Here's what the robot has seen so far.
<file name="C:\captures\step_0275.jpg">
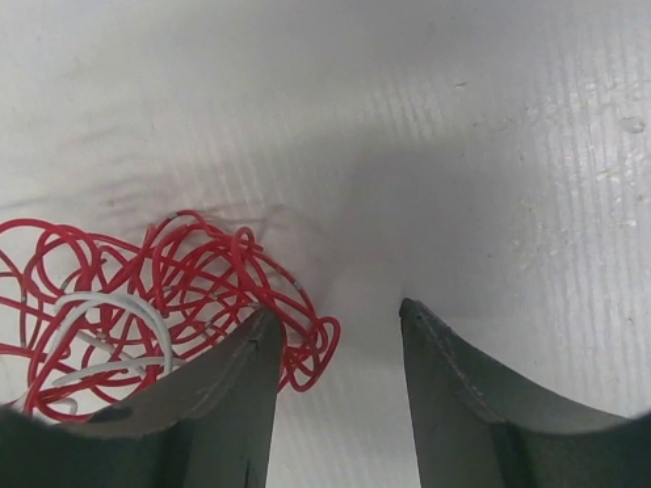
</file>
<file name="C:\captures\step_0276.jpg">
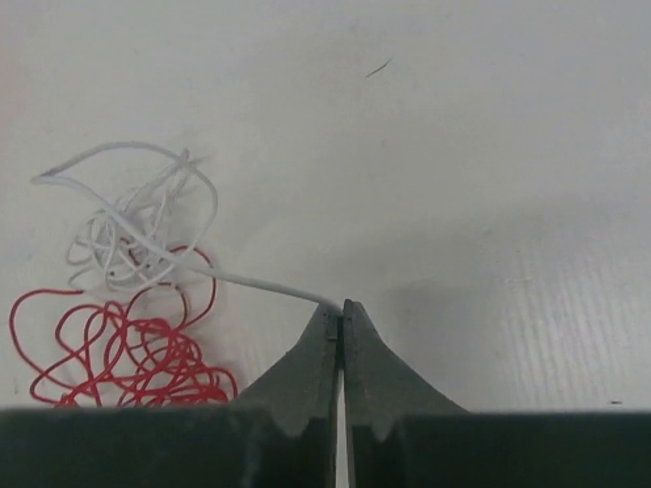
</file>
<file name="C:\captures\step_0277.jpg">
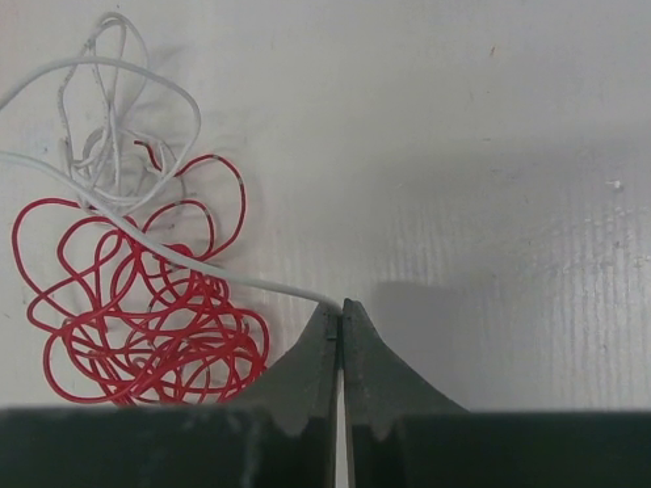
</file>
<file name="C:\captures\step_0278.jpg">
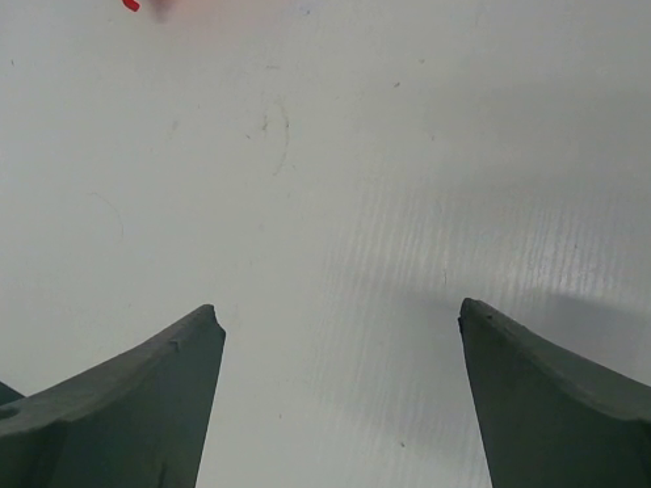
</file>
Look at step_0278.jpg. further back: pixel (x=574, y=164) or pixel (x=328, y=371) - pixel (x=328, y=371)
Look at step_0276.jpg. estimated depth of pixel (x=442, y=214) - 0.22 metres
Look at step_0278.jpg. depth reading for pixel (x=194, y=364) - 0.12 metres
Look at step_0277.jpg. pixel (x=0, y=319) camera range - 0.24 metres
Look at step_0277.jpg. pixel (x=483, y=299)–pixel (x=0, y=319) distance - 0.22 metres
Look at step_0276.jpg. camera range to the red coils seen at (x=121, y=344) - 0.26 metres
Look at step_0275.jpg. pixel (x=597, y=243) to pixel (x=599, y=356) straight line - 0.03 metres
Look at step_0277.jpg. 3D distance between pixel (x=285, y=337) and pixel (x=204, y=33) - 0.13 metres
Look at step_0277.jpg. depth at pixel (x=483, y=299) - 0.17 metres
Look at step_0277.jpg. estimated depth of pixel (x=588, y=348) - 0.16 metres
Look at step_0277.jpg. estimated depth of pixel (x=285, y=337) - 0.20 metres
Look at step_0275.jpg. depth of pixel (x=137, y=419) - 0.07 metres
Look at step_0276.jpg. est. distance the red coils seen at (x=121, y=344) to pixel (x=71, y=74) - 0.15 metres
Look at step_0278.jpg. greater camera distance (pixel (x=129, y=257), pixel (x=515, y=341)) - pixel (x=129, y=257)
